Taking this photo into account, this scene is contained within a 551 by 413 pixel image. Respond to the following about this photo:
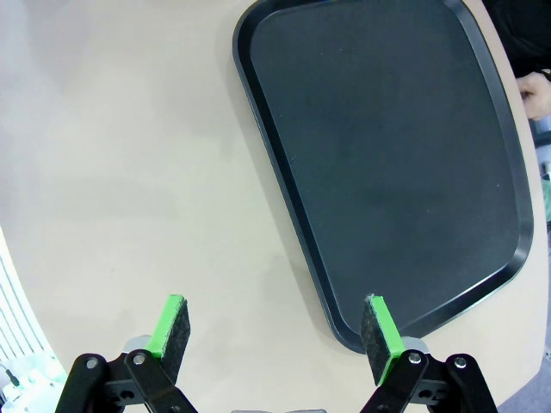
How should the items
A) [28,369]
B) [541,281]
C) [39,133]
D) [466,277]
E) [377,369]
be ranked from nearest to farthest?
[377,369] < [39,133] < [466,277] < [541,281] < [28,369]

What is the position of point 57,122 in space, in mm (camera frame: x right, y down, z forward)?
(-204, -85, 229)

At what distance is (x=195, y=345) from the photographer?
0.26 meters

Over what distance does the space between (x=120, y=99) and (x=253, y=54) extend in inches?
4.78

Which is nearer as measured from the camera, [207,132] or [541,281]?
[207,132]

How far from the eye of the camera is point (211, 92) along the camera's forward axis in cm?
24.1

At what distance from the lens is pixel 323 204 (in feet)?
0.84

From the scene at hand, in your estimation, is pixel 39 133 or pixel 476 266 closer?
pixel 39 133

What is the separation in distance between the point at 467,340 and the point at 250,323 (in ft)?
0.83

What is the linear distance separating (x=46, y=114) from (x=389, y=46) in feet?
1.08

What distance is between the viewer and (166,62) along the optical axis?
0.23 meters

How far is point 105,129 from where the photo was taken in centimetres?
23.5

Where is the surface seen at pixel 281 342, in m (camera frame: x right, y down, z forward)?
(0.005, 0.118, 0.269)

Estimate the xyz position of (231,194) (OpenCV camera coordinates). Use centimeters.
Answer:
(-3.7, -1.6, 25.1)

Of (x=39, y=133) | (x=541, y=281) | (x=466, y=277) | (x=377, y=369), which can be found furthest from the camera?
(x=541, y=281)

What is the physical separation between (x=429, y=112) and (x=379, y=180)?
0.09 meters

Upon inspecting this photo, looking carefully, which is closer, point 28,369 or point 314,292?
point 314,292

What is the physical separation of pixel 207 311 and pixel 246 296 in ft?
0.12

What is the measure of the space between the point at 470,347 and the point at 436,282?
117 mm

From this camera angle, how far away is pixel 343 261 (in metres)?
0.26

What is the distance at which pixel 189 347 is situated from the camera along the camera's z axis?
0.26 meters

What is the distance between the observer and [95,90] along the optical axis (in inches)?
9.05

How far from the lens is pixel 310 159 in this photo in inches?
9.89
